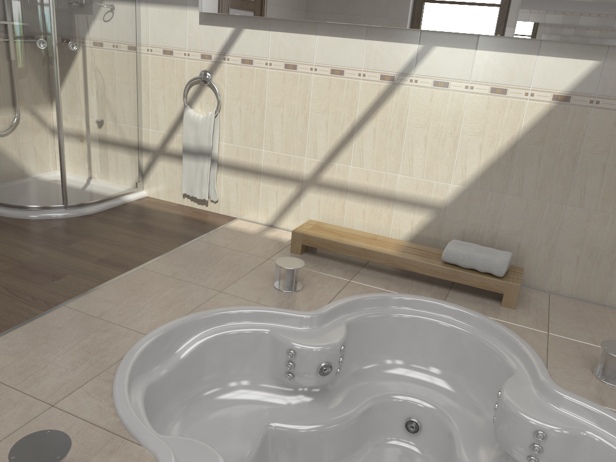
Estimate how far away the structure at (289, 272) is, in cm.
272.9
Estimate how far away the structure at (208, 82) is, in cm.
349.9
